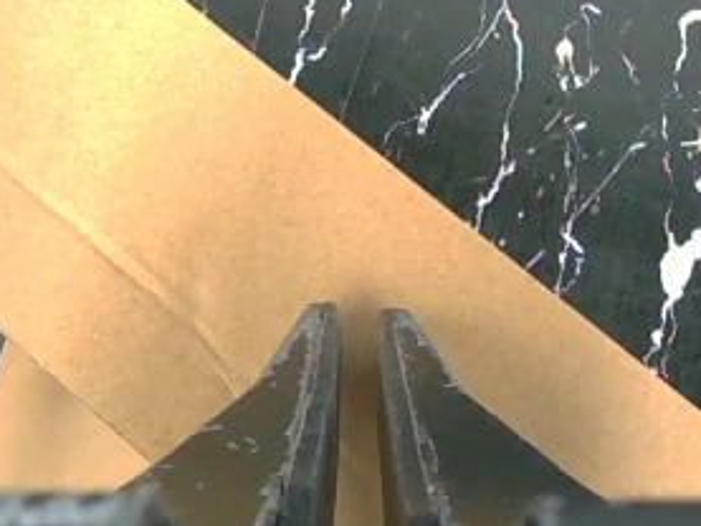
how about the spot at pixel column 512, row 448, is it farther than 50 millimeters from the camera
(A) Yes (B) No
A
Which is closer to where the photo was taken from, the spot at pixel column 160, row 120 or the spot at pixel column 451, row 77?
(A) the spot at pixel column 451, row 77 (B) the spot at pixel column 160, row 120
B
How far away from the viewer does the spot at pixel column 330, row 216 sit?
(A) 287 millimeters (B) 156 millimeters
B
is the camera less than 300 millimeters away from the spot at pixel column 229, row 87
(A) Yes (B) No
A
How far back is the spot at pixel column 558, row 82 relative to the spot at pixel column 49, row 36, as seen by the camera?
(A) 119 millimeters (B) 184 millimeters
B
